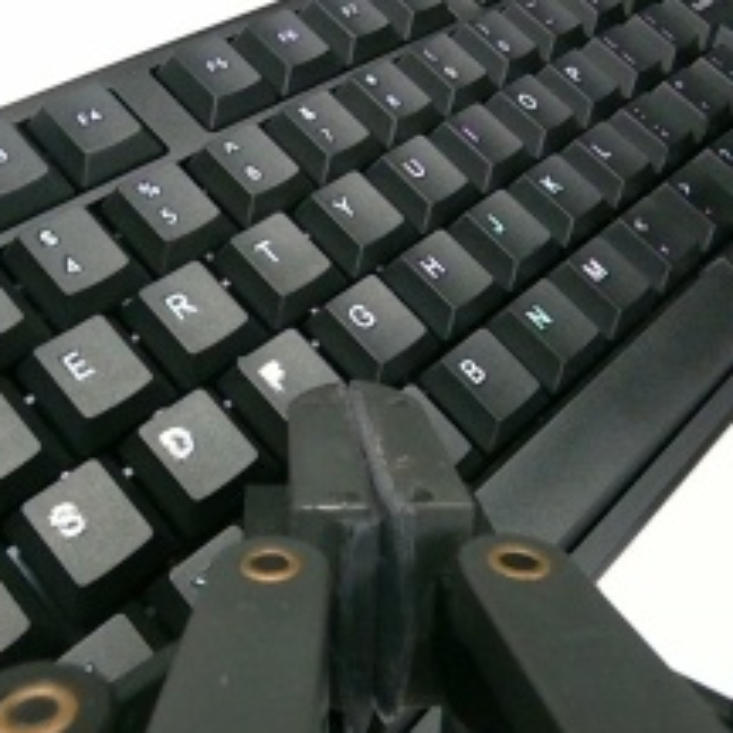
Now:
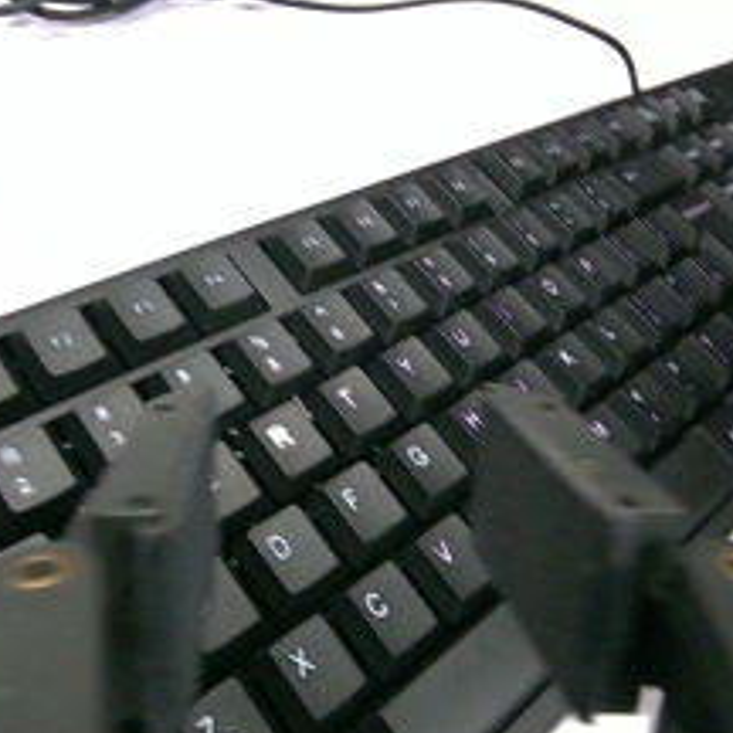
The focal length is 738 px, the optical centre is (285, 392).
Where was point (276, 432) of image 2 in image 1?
[174, 301]
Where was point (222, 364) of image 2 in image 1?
[105, 226]
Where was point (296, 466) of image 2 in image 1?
[202, 340]
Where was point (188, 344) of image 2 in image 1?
[59, 203]
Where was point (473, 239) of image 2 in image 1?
[429, 50]
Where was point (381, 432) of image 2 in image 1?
[312, 291]
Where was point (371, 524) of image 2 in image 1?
[302, 405]
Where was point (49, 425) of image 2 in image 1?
out of view
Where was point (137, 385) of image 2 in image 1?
out of view
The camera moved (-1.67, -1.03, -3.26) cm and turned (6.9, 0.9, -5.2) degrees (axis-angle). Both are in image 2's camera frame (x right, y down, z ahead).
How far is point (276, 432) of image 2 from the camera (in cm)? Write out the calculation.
Same point in image 1: (174, 301)
Lens distortion: small
With the camera's turn undone = (174, 301) rotated by (-6.9, -0.9, 5.2) degrees = (168, 380)
Disparity in x = 168 - 276 = -108 px
Pixels from centre = 168 - 285 = -117 px
Depth = (focal length * move right - pixels from centre * move ahead) / disparity = (738 * (-1.67) - (-117) * (-3.26)) / (-108) = (-1232.46 - 381.42) / (-108) = -1613.88 / (-108) = 14.9 cm
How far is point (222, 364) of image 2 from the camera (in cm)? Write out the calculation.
Same point in image 1: (105, 226)
Lens distortion: small
With the camera's turn undone = (105, 226) rotated by (-6.9, -0.9, 5.2) degrees = (108, 301)
Disparity in x = 108 - 222 = -114 px
Pixels from centre = 108 - 285 = -177 px
Depth = (focal length * move right - pixels from centre * move ahead) / disparity = (738 * (-1.67) - (-177) * (-3.26)) / (-114) = (-1232.46 - 577.02) / (-114) = -1809.48 / (-114) = 15.9 cm
